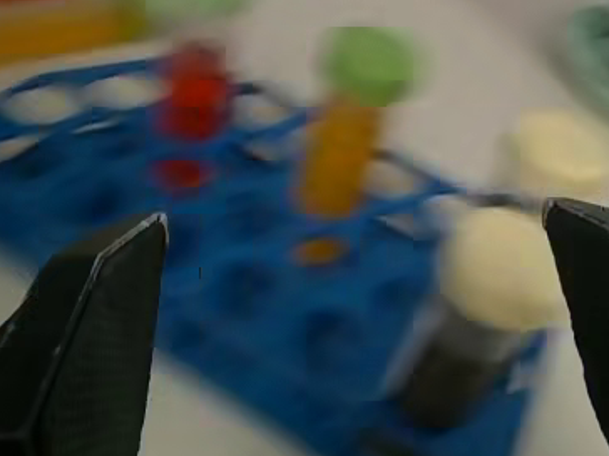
[request] From where this photo was taken, how far away is the spot at pixel (82, 380)?
[reply] 68 millimetres.
[request] From where this photo was taken, how far away is the rack near (255, 303)?
[reply] 234 millimetres.
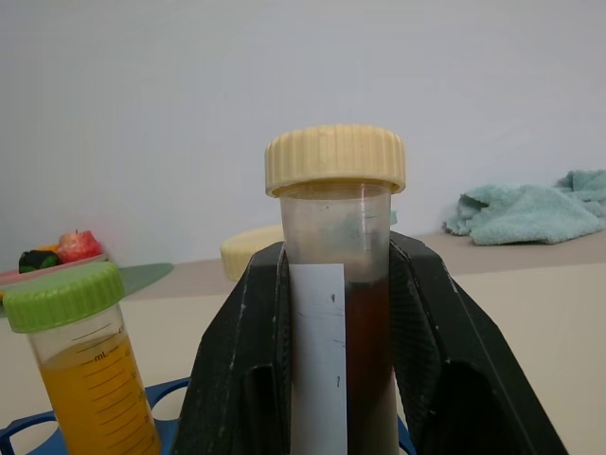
[request] From where this photo was taken, how far away is the brown tube near (336, 314)?
[reply] 76 millimetres.
[request] From where this photo was taken, how far away is the spot at pixel (113, 326)?
[reply] 128 millimetres.
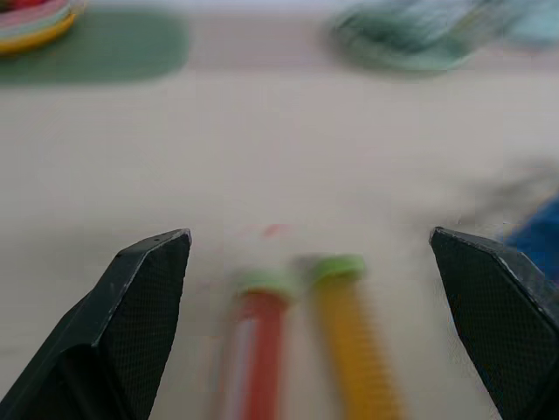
[request] From where this photo was taken, how far away is the spot at pixel (162, 293)?
[reply] 80 millimetres.
[request] From where this photo was taken, how far away is the spot at pixel (533, 286)?
[reply] 65 millimetres.
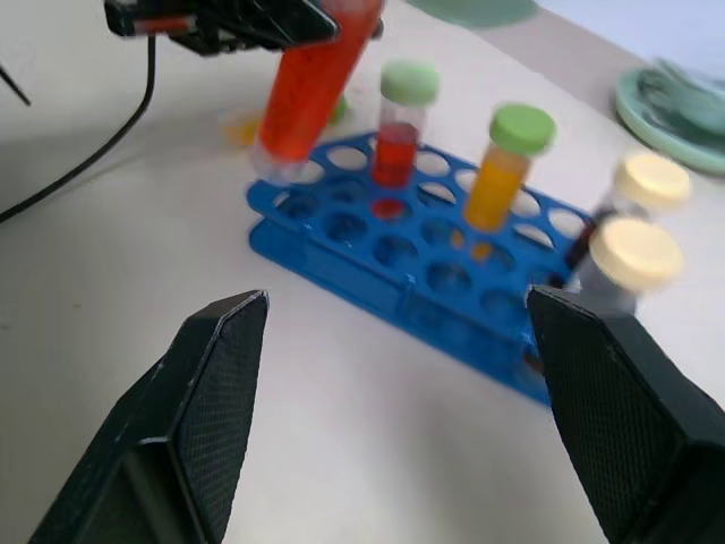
[request] From where this photo was taken, how far away is the green cap near (523, 128)?
[reply] 234 millimetres.
[request] From where this photo was taken, how far away is the spot at pixel (419, 415)?
[reply] 250 millimetres.
